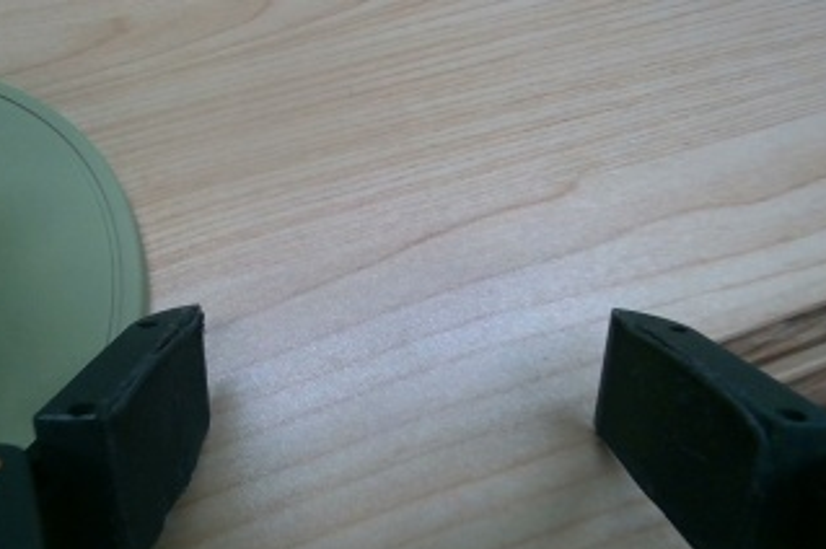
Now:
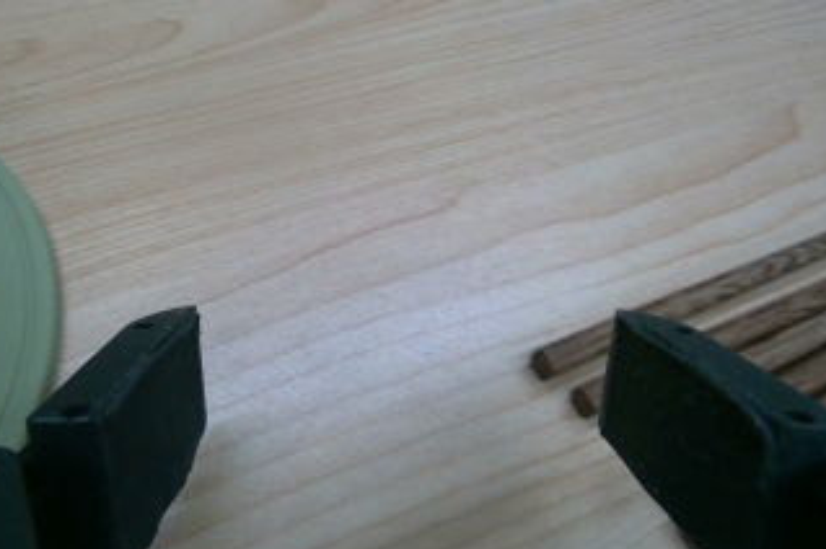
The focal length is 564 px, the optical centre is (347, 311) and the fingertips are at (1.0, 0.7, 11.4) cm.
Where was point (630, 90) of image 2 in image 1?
[782, 56]
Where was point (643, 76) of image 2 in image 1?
[798, 38]
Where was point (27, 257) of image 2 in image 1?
[114, 243]
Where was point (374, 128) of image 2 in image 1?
[480, 104]
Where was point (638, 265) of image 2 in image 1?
[797, 261]
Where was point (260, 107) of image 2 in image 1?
[355, 83]
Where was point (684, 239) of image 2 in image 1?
out of view
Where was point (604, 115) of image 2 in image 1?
[750, 85]
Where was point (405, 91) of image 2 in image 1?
[514, 63]
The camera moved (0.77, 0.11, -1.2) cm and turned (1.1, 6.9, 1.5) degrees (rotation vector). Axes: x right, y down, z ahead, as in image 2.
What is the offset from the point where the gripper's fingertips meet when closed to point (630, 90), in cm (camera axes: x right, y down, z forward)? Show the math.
In image 1: (782, 56)
Lens distortion: small
Corrected for the turn = (782, 56) rotated by (-1.1, -6.9, -1.5) degrees = (674, 79)
Shift in x = 674 - 630 = 44 px
Pixels from centre = 674 - 347 = 327 px
Depth = (focal length * move right - pixels from centre * move ahead) / shift = (564 * 0.77 - 327 * (-1.2)) / 44 = (434.28 - (-392.4)) / 44 = 826.68 / 44 = 18.8 cm
Right of the camera = (x - centre x) * depth / focal length = (630 - 347) * 18.8 / 564 = 9.4 cm
Down from the camera = (y - centre y) * depth / focal length = (90 - 311) * 18.8 / 564 = -7.4 cm
Offset = (right, down, depth) - fingertips = (9.4, -7.4, 18.8) - (1.0, 0.7, 11.4) = (8.4, -8.1, 7.4) cm
Between the fingers? no
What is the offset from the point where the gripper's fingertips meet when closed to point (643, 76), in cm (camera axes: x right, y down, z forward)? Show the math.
In image 1: (798, 38)
Lens distortion: small
Corrected for the turn = (798, 38) rotated by (-1.1, -6.9, -1.5) degrees = (686, 63)
Shift in x = 686 - 643 = 43 px
Pixels from centre = 686 - 347 = 339 px
Depth = (focal length * move right - pixels from centre * move ahead) / shift = (564 * 0.77 - 339 * (-1.2)) / 43 = (434.28 - (-406.8)) / 43 = 841.08 / 43 = 19.6 cm
Right of the camera ~ 10.4 cm
Down from the camera ~ -8.3 cm
Offset = (right, down, depth) - fingertips = (10.4, -8.3, 19.6) - (1.0, 0.7, 11.4) = (9.4, -9.0, 8.2) cm
Between the fingers? no
